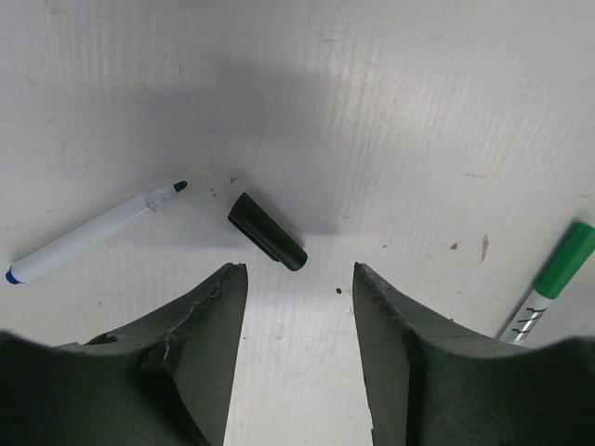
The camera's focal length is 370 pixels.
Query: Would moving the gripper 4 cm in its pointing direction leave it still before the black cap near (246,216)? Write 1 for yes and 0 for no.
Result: 0
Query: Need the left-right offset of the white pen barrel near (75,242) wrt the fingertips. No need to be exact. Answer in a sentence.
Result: The left/right gap between the gripper fingers and the white pen barrel near (75,242) measures 0.09 m left.
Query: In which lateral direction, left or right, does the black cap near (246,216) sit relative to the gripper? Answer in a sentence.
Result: To grasp the black cap near (246,216), the jaws have to slide left.
